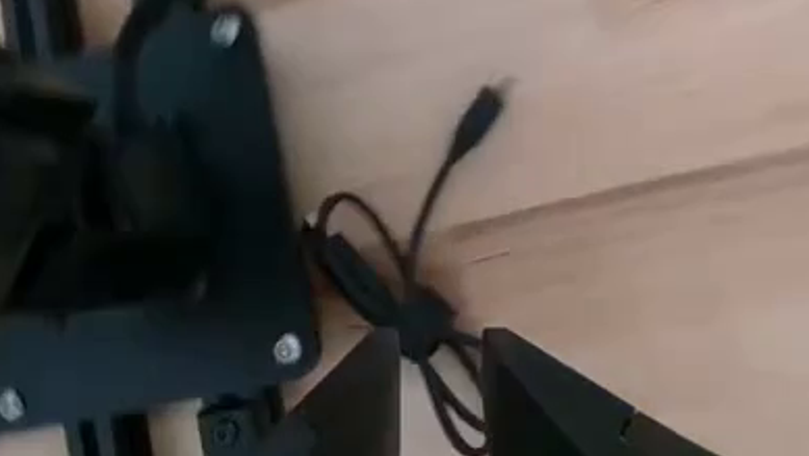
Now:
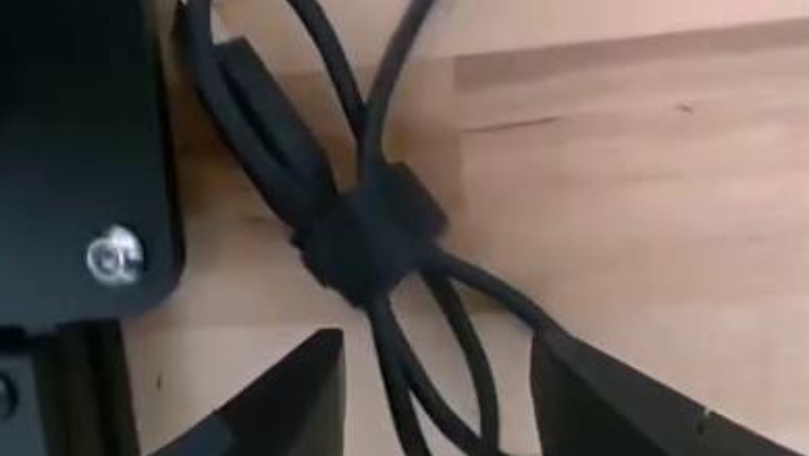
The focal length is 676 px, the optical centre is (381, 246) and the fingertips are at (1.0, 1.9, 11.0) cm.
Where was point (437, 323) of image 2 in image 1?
[461, 372]
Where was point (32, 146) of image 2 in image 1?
[245, 294]
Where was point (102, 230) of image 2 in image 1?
[280, 335]
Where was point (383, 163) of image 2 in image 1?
[418, 288]
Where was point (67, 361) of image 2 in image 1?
[258, 407]
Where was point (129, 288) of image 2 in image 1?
[293, 365]
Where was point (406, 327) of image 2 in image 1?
[442, 374]
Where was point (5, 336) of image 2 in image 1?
[228, 399]
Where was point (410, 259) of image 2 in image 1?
[437, 333]
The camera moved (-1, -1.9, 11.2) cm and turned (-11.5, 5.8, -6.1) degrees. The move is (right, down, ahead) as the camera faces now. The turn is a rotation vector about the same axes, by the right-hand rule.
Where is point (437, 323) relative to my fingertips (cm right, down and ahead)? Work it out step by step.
In image 1: (461, 372)
Lens distortion: small
With the camera's turn undone = (461, 372) rotated by (11.5, -5.8, 6.1) degrees = (385, 239)
Parallax in y = 239 - 323 = -84 px
Pixels from centre = 239 - 246 = -7 px
Depth = (focal length · move down - pixels from centre · move ahead) / parallax = (676 · (-1.9) - (-7) · 11.2) / (-84) = (-1284.4 - (-78.4)) / (-84) = -1206 / (-84) = 14.4 cm
Right of the camera = (x - centre x) · depth / focal length = (437 - 381) · 14.4 / 676 = 1.2 cm
Down from the camera = (y - centre y) · depth / focal length = (323 - 246) · 14.4 / 676 = 1.6 cm
Offset = (right, down, depth) - fingertips = (1.2, 1.6, 14.4) - (1.0, 1.9, 11.0) = (0.2, -0.3, 3.4) cm
Between the fingers? no
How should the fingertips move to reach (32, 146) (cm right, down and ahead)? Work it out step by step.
In image 1: (245, 294)
Lens distortion: small
With the camera's turn undone = (245, 294) rotated by (11.5, -5.8, 6.1) degrees = (173, 138)
Parallax in x = 173 - 32 = 141 px
Pixels from centre = 173 - 381 = -208 px
Depth = (focal length · move right - pixels from centre · move ahead) / parallax = (676 · (-1) - (-208) · 11.2) / 141 = (-676 - (-2329.6)) / 141 = 1653.6 / 141 = 11.7 cm
Right of the camera = (x - centre x) · depth / focal length = (32 - 381) · 11.7 / 676 = -6.0 cm
Down from the camera = (y - centre y) · depth / focal length = (146 - 246) · 11.7 / 676 = -1.7 cm
Offset = (right, down, depth) - fingertips = (-6.0, -1.7, 11.7) - (1.0, 1.9, 11.0) = (-7.0, -3.6, 0.7) cm
Between the fingers? no
